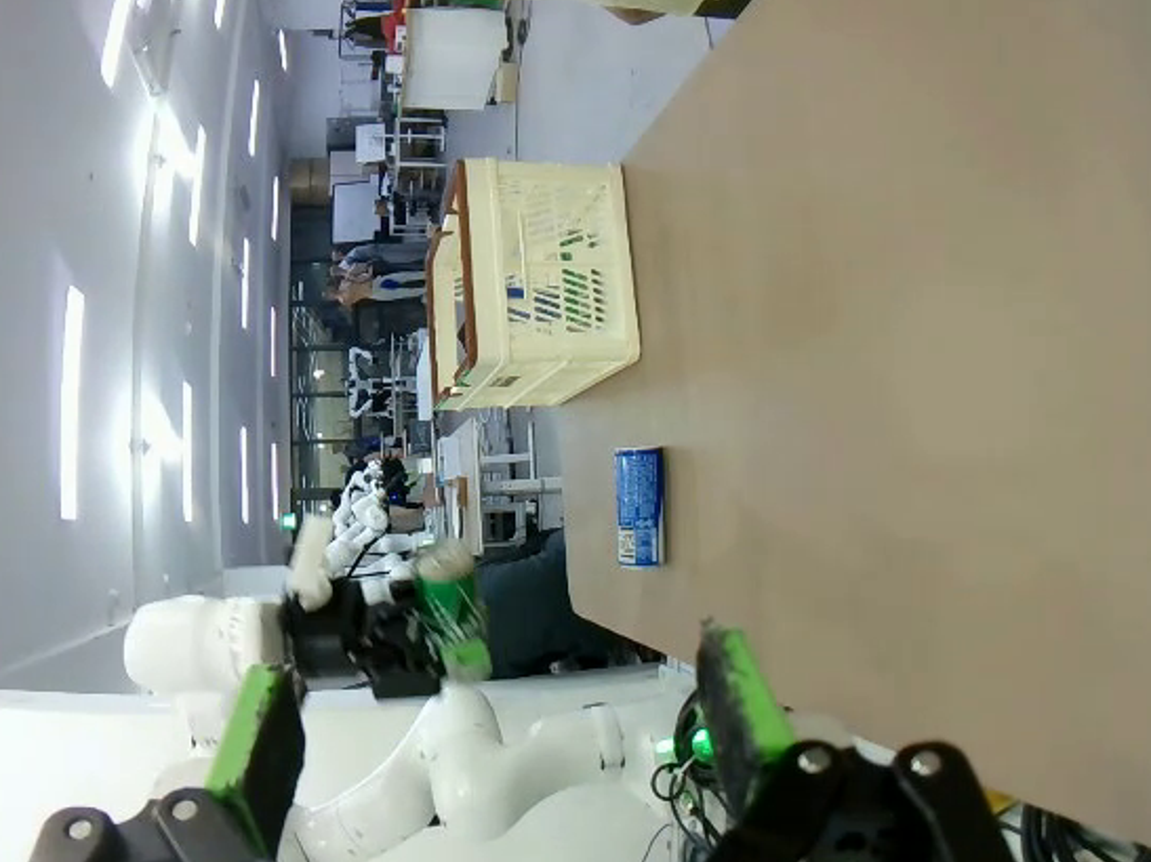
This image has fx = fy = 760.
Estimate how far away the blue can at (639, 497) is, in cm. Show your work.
Actual size ~ 13.2 cm
Endpoints: (639, 448), (639, 566)
Apparent size = 566 - 448 = 118 px
Distance from the camera = focal length * actual size / apparent size = 760 * 13.2 / 118 = 85.0 cm
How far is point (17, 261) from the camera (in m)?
2.445
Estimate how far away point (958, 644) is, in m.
0.389
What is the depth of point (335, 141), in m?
5.206
